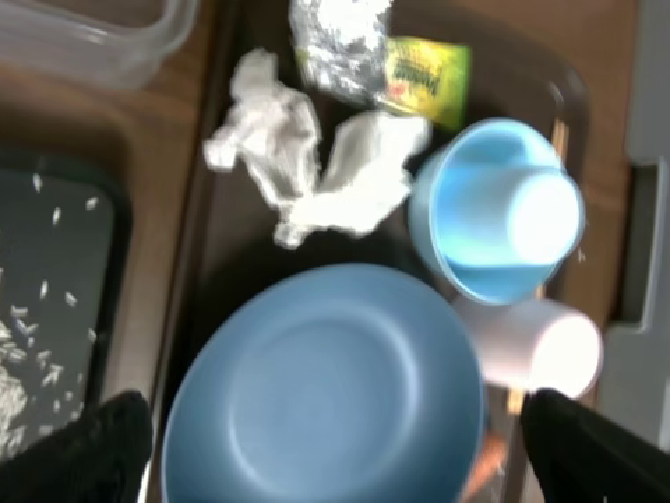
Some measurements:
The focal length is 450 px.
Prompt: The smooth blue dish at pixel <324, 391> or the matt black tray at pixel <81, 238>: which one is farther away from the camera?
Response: The smooth blue dish

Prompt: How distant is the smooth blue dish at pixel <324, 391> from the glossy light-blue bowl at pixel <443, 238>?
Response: About 0.132 metres

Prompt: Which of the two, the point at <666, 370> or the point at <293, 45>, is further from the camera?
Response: The point at <666, 370>

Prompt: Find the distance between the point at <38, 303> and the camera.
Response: About 0.239 metres

